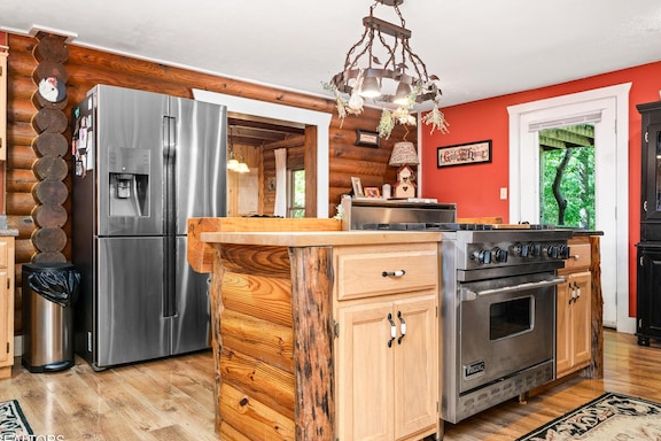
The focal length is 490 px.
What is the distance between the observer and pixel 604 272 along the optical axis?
470 centimetres

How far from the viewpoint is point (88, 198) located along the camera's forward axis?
11.2 feet

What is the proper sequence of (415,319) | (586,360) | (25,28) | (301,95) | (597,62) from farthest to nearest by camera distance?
(301,95)
(597,62)
(25,28)
(586,360)
(415,319)

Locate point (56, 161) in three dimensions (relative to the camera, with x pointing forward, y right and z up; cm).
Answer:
(364, -204, 44)

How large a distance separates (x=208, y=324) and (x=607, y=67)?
423cm

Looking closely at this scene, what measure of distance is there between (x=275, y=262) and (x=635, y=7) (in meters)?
3.10

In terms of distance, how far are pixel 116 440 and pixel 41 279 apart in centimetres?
153

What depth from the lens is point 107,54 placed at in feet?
13.3

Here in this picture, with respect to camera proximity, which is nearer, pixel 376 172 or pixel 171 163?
pixel 171 163

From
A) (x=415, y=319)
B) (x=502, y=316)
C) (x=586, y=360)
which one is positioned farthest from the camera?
(x=586, y=360)

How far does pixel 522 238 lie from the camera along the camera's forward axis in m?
2.43

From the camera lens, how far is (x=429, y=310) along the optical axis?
6.92ft

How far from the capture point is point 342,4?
324cm

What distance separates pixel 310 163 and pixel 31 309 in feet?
10.6

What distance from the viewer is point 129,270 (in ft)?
11.2

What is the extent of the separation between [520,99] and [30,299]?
5.03 metres

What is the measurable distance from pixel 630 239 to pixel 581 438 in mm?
2925

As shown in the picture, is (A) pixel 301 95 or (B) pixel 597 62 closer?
(B) pixel 597 62

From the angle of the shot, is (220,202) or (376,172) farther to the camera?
(376,172)

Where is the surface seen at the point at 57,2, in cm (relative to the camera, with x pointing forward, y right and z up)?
(321, -180, 143)

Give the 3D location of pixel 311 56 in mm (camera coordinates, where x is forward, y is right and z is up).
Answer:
(4283, -166, 1434)

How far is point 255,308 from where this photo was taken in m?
1.99

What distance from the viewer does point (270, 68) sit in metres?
4.58
